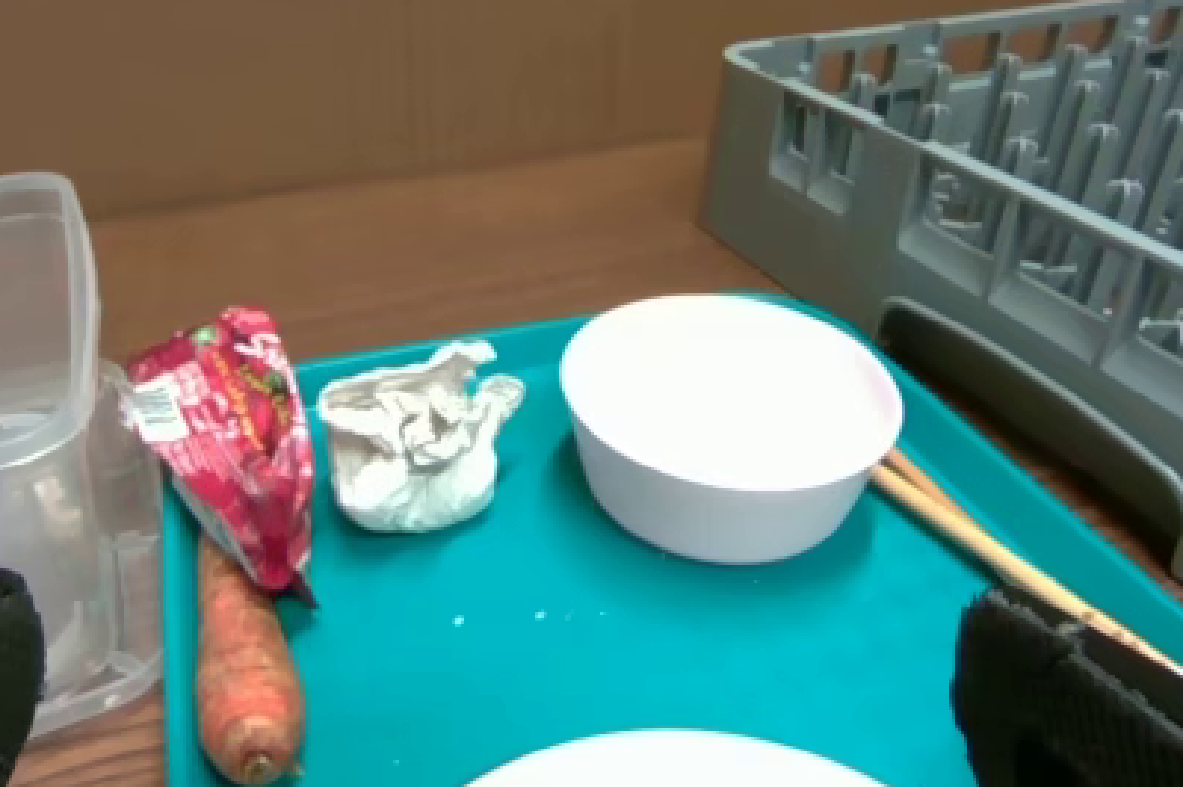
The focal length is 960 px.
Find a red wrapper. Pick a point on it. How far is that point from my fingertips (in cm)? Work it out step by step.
Where the fingertips would meet: pixel (492, 623), depth ≈ 9.5 cm
Red wrapper: pixel (220, 418), depth ≈ 35.7 cm
Forward = object depth - fingertip depth = 35.7 - 9.5 = 26.2 cm
Right of the fingertips ≈ -10.4 cm
Down from the fingertips ≈ 1.7 cm
Total distance = √(forward² + right² + down²) = √(26.2² + (-10.4)² + 1.7²) = 28.2 cm
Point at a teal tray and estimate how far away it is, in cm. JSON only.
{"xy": [510, 634], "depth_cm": 30.5}
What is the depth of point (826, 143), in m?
0.469
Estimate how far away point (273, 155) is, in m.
0.615
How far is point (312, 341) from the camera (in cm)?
46.4
